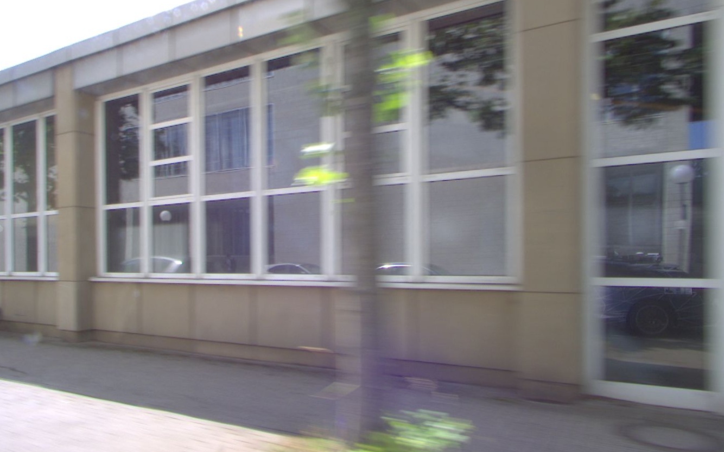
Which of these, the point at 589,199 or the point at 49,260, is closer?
the point at 589,199

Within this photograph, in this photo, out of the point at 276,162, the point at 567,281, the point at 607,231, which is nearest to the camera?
the point at 567,281

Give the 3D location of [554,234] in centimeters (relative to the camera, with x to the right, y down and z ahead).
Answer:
(183, 9, 536)

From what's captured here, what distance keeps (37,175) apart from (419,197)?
8.77 m

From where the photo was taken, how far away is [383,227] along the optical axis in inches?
115

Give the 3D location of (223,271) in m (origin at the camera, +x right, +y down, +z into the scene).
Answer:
(-2.43, 0.76, 9.12)

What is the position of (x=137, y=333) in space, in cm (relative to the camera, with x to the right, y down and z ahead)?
(-372, 170, 838)

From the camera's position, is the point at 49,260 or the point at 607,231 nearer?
the point at 607,231

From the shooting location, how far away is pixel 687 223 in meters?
5.36

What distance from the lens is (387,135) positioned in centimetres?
298

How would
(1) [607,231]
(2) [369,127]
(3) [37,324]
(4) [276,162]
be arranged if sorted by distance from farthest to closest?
(3) [37,324], (4) [276,162], (1) [607,231], (2) [369,127]

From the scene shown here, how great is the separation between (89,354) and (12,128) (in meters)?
5.75

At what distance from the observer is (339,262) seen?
22.5 ft

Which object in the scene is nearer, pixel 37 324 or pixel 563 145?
pixel 563 145

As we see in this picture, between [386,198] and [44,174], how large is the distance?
9.45 m

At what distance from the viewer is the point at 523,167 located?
5.52m

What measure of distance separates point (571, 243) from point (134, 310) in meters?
6.62

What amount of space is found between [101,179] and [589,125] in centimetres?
766

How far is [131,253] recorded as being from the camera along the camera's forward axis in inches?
370

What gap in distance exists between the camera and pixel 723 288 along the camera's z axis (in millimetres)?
5212

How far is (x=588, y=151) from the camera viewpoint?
18.4 ft

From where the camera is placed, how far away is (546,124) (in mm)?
5461

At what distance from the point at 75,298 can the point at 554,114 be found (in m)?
7.74
